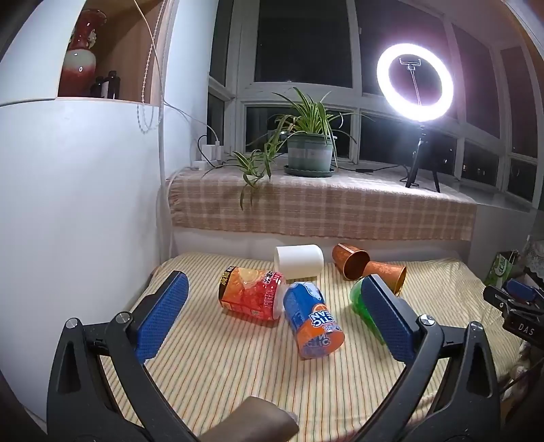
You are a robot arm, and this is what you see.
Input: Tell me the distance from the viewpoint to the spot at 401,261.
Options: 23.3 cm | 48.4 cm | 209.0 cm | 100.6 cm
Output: 48.4 cm
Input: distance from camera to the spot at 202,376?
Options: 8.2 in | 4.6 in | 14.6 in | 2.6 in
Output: 8.2 in
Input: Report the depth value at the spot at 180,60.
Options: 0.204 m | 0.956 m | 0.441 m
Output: 0.441 m
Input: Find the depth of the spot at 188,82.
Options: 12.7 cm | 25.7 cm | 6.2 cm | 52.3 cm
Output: 52.3 cm
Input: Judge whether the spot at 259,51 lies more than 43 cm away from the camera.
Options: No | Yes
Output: Yes
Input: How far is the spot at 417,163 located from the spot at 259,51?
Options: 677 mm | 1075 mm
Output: 1075 mm
